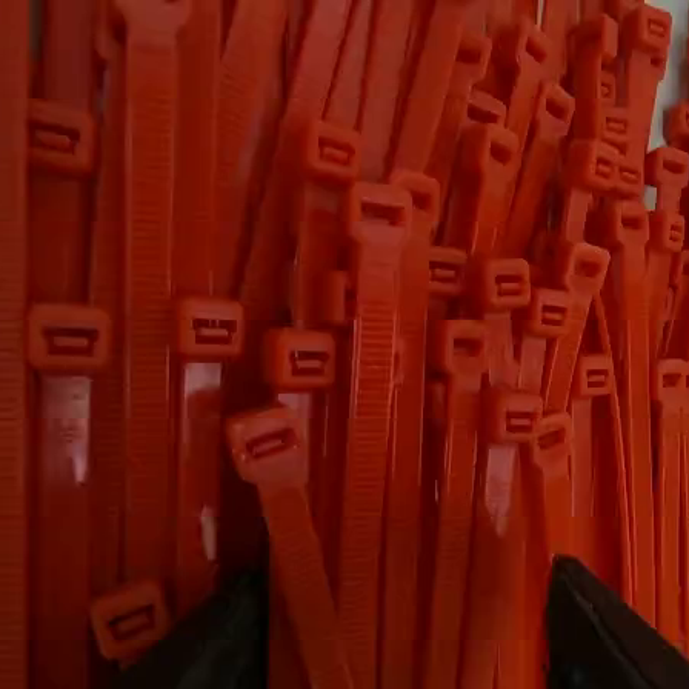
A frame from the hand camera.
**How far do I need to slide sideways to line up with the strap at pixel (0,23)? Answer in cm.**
4.9 left

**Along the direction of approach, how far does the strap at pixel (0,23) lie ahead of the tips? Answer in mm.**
13

